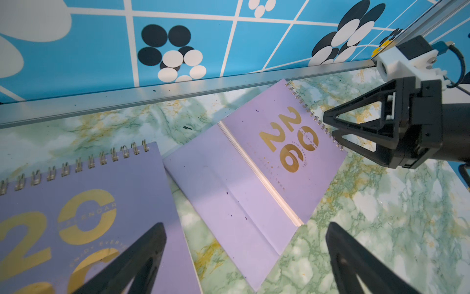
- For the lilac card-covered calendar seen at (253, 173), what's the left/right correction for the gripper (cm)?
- 1.4cm to the right
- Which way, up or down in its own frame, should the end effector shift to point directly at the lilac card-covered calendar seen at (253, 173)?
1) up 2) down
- 2
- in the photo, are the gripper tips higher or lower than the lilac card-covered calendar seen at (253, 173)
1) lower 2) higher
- 1
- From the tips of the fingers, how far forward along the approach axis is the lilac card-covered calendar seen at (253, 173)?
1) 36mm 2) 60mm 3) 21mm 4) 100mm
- 4
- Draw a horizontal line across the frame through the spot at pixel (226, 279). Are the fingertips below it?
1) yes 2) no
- 2
